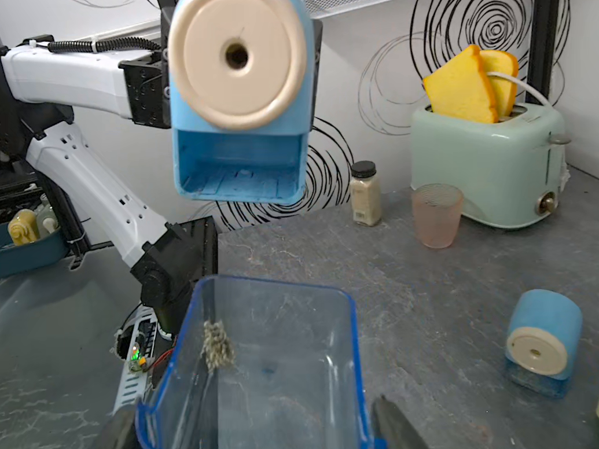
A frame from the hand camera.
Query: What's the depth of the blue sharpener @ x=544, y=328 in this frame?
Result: Roughly 37.2 cm
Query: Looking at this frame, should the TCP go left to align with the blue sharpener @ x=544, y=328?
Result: No
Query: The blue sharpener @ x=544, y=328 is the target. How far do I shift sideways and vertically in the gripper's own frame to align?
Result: 27.4 cm to the right, 18.1 cm down
